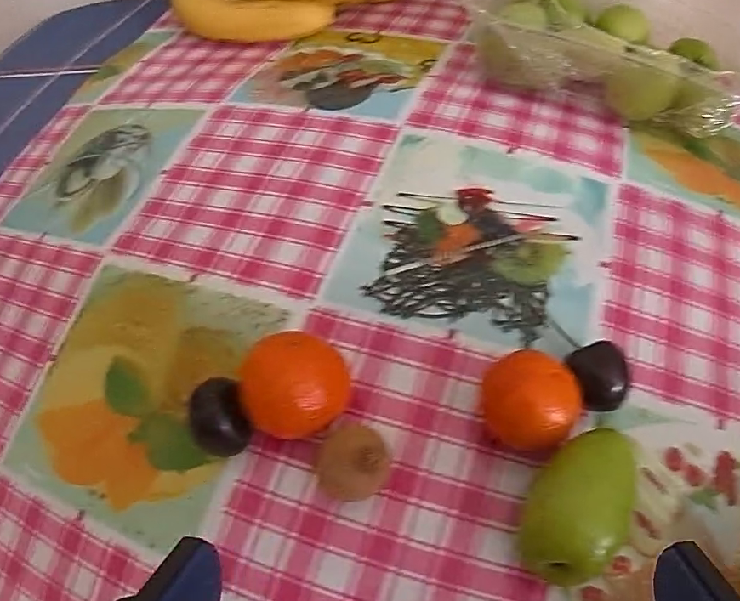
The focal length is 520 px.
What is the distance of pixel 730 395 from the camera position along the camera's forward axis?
183 mm

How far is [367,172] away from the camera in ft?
0.870

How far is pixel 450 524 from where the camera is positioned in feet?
0.550

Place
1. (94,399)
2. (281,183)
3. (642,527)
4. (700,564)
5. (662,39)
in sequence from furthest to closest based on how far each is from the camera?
(662,39), (281,183), (94,399), (642,527), (700,564)

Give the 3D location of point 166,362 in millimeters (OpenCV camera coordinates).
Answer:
(-89, 24, 214)

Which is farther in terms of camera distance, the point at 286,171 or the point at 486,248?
the point at 286,171

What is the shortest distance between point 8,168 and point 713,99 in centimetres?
46.7

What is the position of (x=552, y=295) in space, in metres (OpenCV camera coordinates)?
(0.079, -0.004, 0.217)

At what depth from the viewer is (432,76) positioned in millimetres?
315

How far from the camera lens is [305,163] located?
0.272 metres

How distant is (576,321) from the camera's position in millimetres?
209

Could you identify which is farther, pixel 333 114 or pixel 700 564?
pixel 333 114

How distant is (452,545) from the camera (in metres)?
0.163

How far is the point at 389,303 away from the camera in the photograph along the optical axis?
0.220 meters

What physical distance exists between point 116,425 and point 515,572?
16.9cm

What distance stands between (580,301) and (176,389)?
0.176m

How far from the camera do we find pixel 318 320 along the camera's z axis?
21.8 cm

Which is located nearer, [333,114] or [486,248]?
[486,248]

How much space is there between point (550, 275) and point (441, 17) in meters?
0.263

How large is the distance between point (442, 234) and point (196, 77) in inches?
9.15

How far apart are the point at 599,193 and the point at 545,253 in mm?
54

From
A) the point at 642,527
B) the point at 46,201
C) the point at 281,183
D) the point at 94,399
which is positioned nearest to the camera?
the point at 642,527

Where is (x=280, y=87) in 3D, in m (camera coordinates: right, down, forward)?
(-0.060, -0.139, 0.316)
